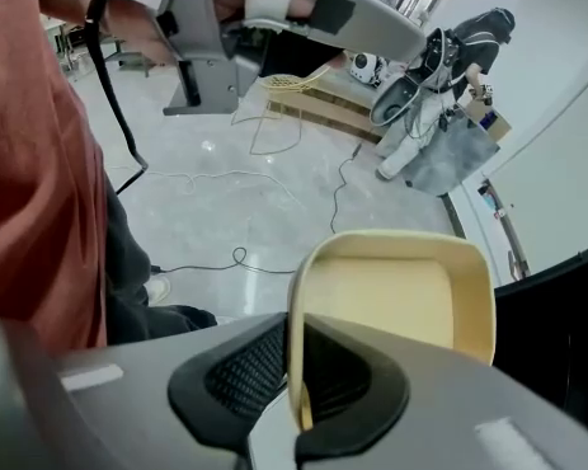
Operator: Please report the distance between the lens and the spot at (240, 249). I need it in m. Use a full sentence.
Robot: From where the picture was taken, the spot at (240, 249) is about 0.947 m away.
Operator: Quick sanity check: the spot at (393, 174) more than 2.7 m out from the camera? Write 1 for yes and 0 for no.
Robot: 0
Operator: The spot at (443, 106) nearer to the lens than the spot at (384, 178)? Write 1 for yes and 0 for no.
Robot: 1
